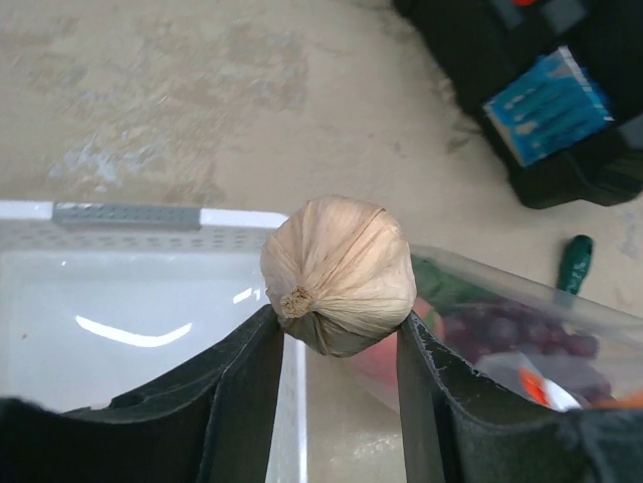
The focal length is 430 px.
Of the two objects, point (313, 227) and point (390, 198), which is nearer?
point (313, 227)

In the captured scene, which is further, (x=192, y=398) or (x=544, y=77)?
(x=544, y=77)

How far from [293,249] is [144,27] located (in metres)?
0.35

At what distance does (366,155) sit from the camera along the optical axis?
409mm

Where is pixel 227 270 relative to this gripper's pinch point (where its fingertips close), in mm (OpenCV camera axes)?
(-82, -2, 209)

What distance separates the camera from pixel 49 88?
355 mm

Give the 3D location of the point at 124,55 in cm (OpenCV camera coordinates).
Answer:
(-16.2, -15.3, 37.3)

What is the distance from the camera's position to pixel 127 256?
34.2 centimetres

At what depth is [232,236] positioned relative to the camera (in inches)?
12.15

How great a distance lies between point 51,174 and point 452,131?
0.36m

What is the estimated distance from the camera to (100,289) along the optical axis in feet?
1.10

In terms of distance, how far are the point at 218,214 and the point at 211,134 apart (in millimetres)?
125

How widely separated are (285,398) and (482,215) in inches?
10.43

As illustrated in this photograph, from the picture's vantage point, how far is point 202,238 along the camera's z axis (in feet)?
1.04

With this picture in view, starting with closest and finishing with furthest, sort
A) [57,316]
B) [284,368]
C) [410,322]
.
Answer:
1. [410,322]
2. [284,368]
3. [57,316]

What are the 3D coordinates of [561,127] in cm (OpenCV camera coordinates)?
(18.7, -8.9, 32.2)

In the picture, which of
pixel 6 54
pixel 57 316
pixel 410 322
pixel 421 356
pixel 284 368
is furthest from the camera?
pixel 6 54

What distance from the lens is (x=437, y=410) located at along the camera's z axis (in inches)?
2.56

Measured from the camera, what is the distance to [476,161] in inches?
17.25

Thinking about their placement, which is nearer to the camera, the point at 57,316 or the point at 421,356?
the point at 421,356

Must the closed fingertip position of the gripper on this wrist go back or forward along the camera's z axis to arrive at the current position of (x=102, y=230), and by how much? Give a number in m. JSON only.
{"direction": "forward", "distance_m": 0.131}

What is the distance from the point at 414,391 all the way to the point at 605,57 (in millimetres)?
321

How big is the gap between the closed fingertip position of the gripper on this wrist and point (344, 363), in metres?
0.23

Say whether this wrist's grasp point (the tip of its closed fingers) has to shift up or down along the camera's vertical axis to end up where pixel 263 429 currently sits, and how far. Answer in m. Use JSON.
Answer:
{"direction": "down", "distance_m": 0.021}

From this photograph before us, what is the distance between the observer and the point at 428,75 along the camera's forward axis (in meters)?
0.44

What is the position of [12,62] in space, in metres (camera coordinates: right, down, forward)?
(-0.235, -0.136, 0.352)

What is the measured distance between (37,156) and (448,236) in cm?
34.9
